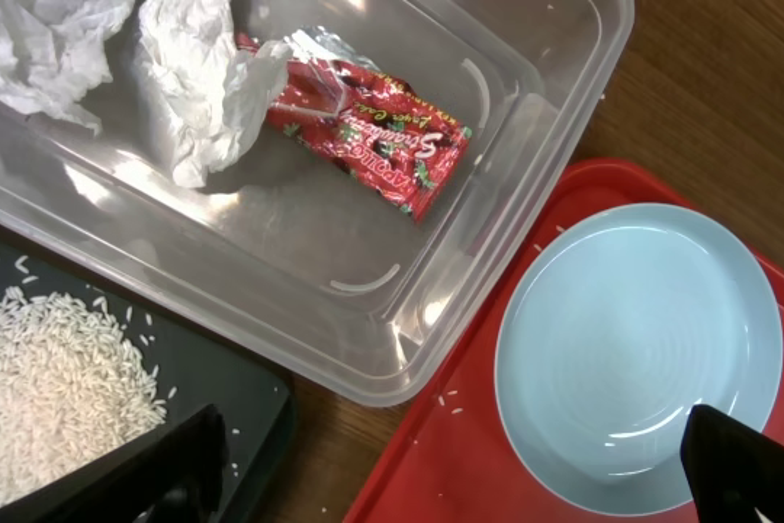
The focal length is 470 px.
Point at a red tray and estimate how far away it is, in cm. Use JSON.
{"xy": [449, 477], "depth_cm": 27.7}
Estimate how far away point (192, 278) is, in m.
0.247
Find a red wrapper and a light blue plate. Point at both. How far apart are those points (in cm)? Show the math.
Red wrapper: pixel (346, 109), depth ≈ 23.3 cm
Light blue plate: pixel (639, 333), depth ≈ 29.4 cm
Gap across the image ≈ 20.7 cm
Depth gap = 29.4 − 23.3 = 6.1 cm
Distance = √(gap across the image² + depth gap²) = √(20.7² + 6.1²) = 21.6 cm
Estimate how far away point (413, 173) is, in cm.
23.9
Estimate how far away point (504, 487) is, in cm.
28.3
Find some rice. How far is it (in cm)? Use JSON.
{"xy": [74, 390], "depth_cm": 23.8}
